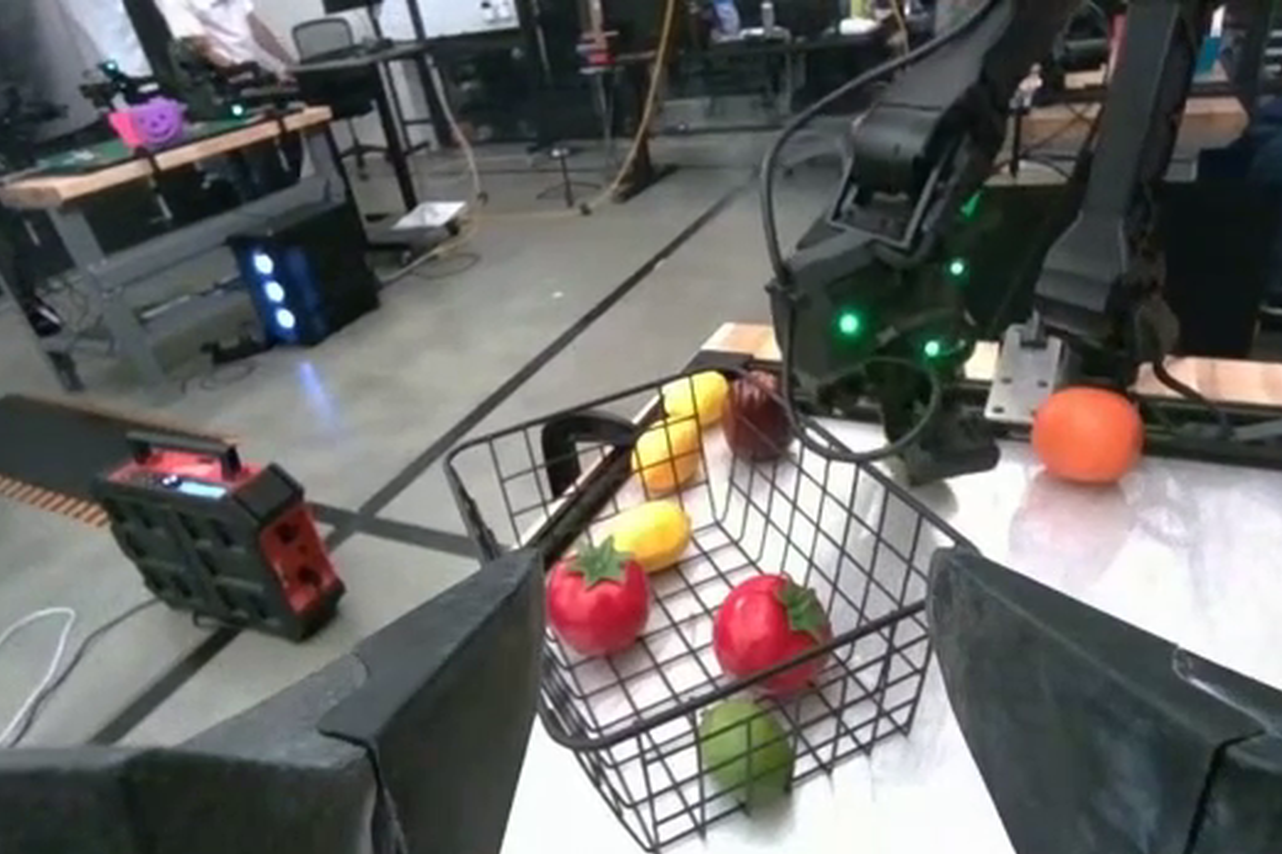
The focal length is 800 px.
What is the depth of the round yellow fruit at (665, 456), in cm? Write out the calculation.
Actual span ≈ 5.7 cm
Opposite edges: (633, 456), (700, 456)
Span in the image = 700 − 633 = 67 px
Depth = focal length × actual span / span in the image = 800 × 5.7 / 67 = 68.1 cm
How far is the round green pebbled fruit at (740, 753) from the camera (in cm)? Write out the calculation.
Actual span ≈ 4.8 cm
Opposite edges: (700, 753), (793, 753)
Span in the image = 793 − 700 = 93 px
Depth = focal length × actual span / span in the image = 800 × 4.8 / 93 = 41.3 cm
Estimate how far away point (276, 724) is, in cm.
6.0
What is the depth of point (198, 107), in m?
3.458
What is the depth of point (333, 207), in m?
3.449
